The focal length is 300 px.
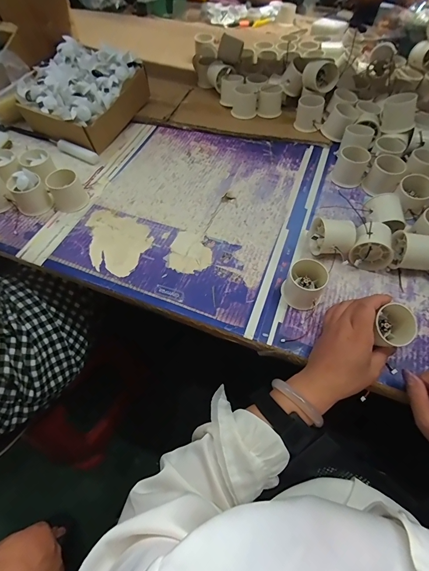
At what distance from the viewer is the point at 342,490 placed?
0.34 m

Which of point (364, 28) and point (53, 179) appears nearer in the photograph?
point (53, 179)

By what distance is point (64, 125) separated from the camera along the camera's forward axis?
1.879 ft

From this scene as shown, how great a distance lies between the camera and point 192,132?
2.176 feet

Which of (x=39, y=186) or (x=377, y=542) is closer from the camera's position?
(x=377, y=542)

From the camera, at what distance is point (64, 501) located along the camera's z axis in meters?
0.85

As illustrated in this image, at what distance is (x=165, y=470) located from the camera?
1.052 feet

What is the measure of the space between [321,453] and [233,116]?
68.2 centimetres

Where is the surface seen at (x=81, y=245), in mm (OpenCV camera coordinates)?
(-215, -65, 493)

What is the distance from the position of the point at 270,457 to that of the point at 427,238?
373mm

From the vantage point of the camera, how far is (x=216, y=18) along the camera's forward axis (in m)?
1.01

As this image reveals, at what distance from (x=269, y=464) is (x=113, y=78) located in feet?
2.35

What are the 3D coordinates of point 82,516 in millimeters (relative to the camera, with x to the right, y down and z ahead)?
(-374, 657, 865)

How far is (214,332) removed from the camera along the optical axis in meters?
0.42

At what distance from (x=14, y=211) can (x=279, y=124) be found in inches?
21.98

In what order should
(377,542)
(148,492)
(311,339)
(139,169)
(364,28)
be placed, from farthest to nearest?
(364,28)
(139,169)
(311,339)
(148,492)
(377,542)

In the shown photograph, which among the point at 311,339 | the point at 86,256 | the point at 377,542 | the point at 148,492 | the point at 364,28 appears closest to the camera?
the point at 377,542

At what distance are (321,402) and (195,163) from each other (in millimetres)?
491

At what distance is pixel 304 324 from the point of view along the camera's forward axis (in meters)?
0.42

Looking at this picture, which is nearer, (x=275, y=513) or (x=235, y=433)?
(x=275, y=513)

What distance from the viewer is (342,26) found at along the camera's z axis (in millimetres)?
930

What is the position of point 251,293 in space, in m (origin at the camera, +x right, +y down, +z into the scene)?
(0.054, 0.012, 0.445)

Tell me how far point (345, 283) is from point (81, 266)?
40.2cm
